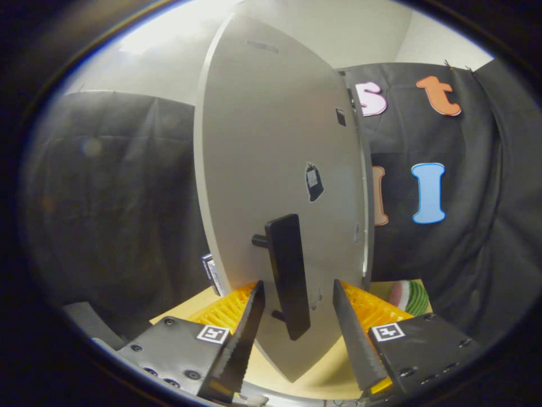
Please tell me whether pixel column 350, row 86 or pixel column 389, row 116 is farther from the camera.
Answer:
Pixel column 389, row 116
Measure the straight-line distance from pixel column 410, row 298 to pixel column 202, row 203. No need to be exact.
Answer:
72 centimetres
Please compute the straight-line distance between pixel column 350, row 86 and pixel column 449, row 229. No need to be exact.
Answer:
80 centimetres
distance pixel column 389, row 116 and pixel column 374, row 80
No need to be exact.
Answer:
24 centimetres
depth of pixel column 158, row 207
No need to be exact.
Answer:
88 centimetres
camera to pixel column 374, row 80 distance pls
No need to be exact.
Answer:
59 centimetres
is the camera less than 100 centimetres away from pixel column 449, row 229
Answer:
Yes
